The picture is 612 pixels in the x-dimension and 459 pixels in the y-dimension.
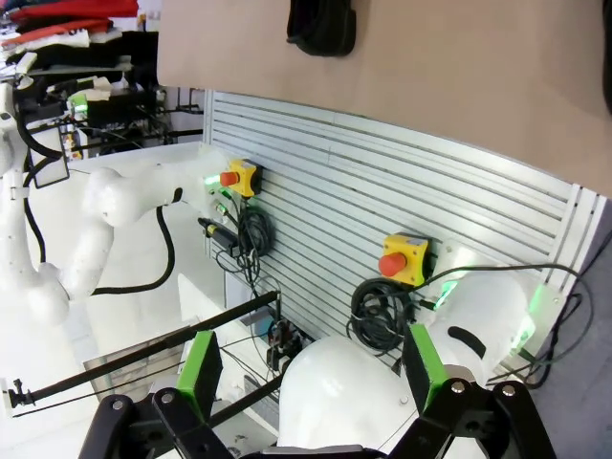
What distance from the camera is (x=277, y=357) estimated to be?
90.4cm

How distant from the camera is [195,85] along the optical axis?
779 mm

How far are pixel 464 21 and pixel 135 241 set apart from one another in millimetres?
1915

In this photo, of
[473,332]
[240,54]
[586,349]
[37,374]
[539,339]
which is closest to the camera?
[473,332]

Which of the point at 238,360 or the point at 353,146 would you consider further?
the point at 238,360

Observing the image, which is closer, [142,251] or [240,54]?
[240,54]

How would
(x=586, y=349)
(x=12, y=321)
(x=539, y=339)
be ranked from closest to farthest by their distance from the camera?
(x=539, y=339)
(x=586, y=349)
(x=12, y=321)

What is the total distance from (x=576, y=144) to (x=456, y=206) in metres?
0.272

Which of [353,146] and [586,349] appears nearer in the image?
[353,146]

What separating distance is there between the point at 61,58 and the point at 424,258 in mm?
1903

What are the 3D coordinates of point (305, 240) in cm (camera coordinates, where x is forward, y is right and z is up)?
(85.6, -0.1, -1.2)

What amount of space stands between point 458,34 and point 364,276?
1.726 feet

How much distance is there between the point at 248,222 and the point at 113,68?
1.456m

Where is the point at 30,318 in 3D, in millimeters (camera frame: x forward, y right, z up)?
(1431, -1502, -452)

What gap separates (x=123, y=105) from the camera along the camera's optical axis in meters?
2.619

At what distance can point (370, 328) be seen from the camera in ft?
2.389

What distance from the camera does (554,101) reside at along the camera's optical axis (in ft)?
0.981

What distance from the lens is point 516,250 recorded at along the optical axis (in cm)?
49.7

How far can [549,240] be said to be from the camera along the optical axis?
0.454 m

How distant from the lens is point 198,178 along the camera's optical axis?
0.916 m

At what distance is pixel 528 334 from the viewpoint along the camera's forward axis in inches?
19.02

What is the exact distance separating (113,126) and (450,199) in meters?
3.241

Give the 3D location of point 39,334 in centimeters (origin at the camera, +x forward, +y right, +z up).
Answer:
(149.7, -150.1, -55.4)
